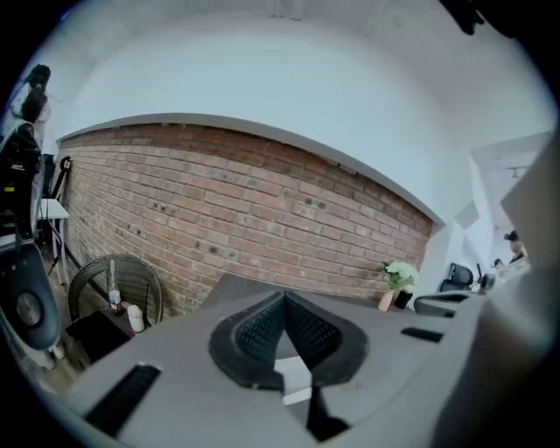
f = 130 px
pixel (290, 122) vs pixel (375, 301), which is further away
pixel (375, 301)
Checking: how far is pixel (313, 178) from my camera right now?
24.5 in
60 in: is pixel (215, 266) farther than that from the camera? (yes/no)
no
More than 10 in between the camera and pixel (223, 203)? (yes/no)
yes
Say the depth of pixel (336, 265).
26.1 in
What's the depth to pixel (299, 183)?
24.3 in
